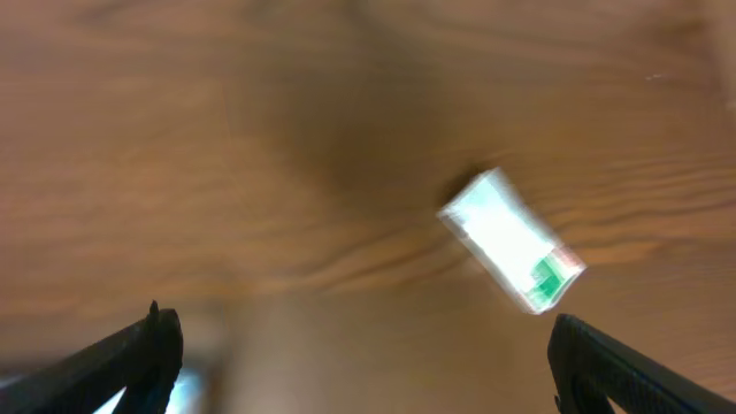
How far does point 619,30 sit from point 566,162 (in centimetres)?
19.4

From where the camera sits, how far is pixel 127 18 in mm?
322

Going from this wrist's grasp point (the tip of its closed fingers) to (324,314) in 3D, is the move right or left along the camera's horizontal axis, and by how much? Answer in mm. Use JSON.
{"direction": "left", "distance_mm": 32}

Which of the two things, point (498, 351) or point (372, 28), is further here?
point (372, 28)

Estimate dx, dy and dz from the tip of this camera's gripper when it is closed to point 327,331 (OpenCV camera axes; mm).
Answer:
(-30, 66, 203)

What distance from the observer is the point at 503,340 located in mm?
324

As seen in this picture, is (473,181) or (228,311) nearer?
(228,311)

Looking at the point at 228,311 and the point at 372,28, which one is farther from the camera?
the point at 372,28

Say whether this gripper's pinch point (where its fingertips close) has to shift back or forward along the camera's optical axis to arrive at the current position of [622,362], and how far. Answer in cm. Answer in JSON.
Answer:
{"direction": "back", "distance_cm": 2.5}

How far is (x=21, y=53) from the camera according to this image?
299mm

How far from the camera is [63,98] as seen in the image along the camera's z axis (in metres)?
0.298

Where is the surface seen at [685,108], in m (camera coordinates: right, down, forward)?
(0.371, -0.112, 0.426)

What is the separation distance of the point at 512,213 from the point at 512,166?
0.067 meters

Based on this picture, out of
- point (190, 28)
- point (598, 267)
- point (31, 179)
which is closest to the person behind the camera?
point (31, 179)

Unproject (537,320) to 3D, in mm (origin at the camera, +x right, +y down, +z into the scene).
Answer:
(156, 104, 334)

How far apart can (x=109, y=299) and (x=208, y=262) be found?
73 millimetres

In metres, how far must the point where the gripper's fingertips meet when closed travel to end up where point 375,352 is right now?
0.224

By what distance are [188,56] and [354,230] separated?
0.692 feet

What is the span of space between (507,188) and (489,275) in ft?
0.284

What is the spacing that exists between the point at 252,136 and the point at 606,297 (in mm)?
360

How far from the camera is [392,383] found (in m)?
0.299

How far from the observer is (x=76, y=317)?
26.7cm

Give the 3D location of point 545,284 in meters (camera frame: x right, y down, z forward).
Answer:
(0.152, 0.067, 0.313)

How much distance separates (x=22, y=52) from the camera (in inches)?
11.77

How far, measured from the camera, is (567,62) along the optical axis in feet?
1.333

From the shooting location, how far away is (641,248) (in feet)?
1.222

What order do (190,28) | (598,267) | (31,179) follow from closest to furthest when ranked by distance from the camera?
(31,179), (190,28), (598,267)
